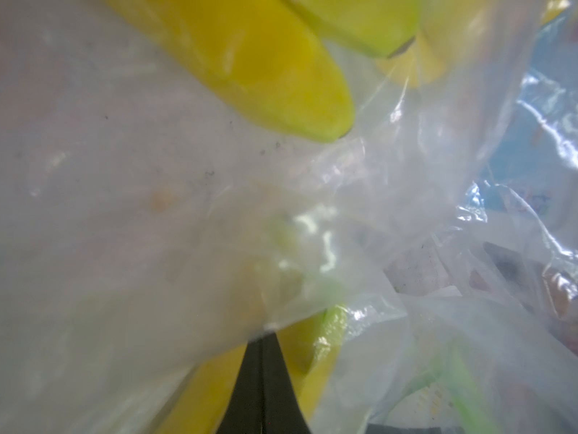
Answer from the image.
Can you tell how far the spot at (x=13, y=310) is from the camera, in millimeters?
It's roughly 77 millimeters from the lens.
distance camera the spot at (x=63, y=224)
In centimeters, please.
The camera is 8.1 centimeters from the spot at (x=63, y=224).
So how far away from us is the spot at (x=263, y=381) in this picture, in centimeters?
It's about 6.9 centimeters away.
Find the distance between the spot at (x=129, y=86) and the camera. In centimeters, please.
I'd estimate 8.3 centimeters.
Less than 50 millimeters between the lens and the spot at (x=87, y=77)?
No
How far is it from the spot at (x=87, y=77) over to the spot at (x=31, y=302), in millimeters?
The distance is about 78 millimeters.
